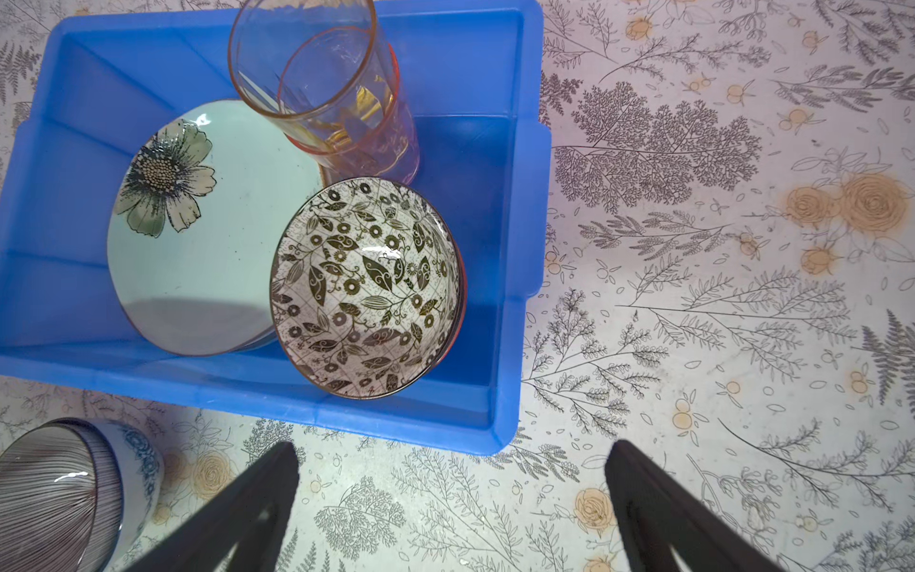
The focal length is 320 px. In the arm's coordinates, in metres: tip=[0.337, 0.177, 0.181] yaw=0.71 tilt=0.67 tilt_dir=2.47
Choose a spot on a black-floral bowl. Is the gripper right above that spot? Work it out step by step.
Black-floral bowl: at (367, 277)
Where the gripper would land: (472, 401)
Gap right in the image ~ -0.076 m
Gap up in the image ~ 0.076 m
Image right, in the arm's axes = (cos(yaw), sin(yaw)) = (cos(0.71), sin(0.71)) = (0.758, 0.652)
Image up, in the arm's axes = (-sin(yaw), cos(yaw)) = (-0.652, 0.758)
Move = gap right * image right + gap up * image up = -0.076 * (0.758, 0.652) + 0.076 * (-0.652, 0.758) = (-0.107, 0.008) m
New position = tip + move = (0.337, 0.177) + (-0.107, 0.008) = (0.230, 0.185) m
Distance to move = sqrt((-0.107)**2 + 0.008**2) = 0.107 m
Lined up (within 0.02 m)? 0.107 >= 0.02, so no
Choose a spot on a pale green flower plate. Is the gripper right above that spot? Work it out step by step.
Pale green flower plate: at (217, 179)
Where the gripper would land: (472, 401)
Gap right in the image ~ -0.223 m
Gap up in the image ~ 0.164 m
Image right, in the arm's axes = (cos(yaw), sin(yaw)) = (cos(0.71), sin(0.71)) = (0.758, 0.652)
Image up, in the arm's axes = (-sin(yaw), cos(yaw)) = (-0.652, 0.758)
Move = gap right * image right + gap up * image up = -0.223 * (0.758, 0.652) + 0.164 * (-0.652, 0.758) = (-0.276, -0.021) m
New position = tip + move = (0.337, 0.177) + (-0.276, -0.021) = (0.061, 0.156) m
Distance to move = sqrt((-0.276)**2 + (-0.021)**2) = 0.277 m
Lined up (within 0.02 m)? 0.277 >= 0.02, so no
